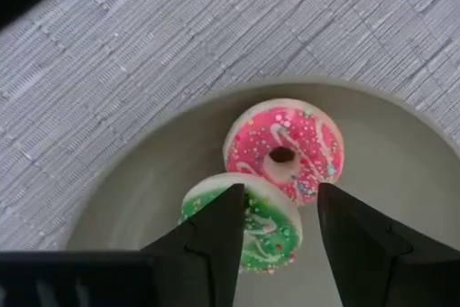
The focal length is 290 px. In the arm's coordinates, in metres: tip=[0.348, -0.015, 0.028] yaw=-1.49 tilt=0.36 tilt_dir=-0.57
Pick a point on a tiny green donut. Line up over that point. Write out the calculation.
Tiny green donut: pixel (260, 230)
Spot straight below the gripper: (284, 198)
Offset right in the image ≈ -0.009 m
Offset up in the image ≈ -0.012 m
Image right, in the arm's axes = (cos(yaw), sin(yaw)) = (cos(-1.49), sin(-1.49)) = (0.081, -0.997)
Image up, in the arm's axes = (-sin(yaw), cos(yaw)) = (0.997, 0.081)
Move = offset right × image right + offset up × image up = -0.009 × (0.081, -0.997) + (-0.012) × (0.997, 0.081) = (-0.013, 0.008) m
Goal = tip + move = (0.348, -0.015) + (-0.013, 0.008) = (0.335, -0.007) m
Length of the move = √((-0.013)² + 0.008²) = 0.015 m
Lined up already (within 0.02 m)? 0.015 < 0.02, so yes
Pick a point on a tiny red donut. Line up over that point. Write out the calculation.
Tiny red donut: pixel (281, 152)
Spot straight below the gripper: (284, 198)
Offset right in the image ≈ 0.002 m
Offset up in the image ≈ 0.017 m
Image right, in the arm's axes = (cos(yaw), sin(yaw)) = (cos(-1.49), sin(-1.49)) = (0.081, -0.997)
Image up, in the arm's axes = (-sin(yaw), cos(yaw)) = (0.997, 0.081)
Move = offset right × image right + offset up × image up = 0.002 × (0.081, -0.997) + 0.017 × (0.997, 0.081) = (0.017, -0.001) m
Goal = tip + move = (0.348, -0.015) + (0.017, -0.001) = (0.365, -0.016) m
Length of the move = √(0.017² + (-0.001)²) = 0.017 m
Lined up already (within 0.02 m)? 0.017 < 0.02, so yes
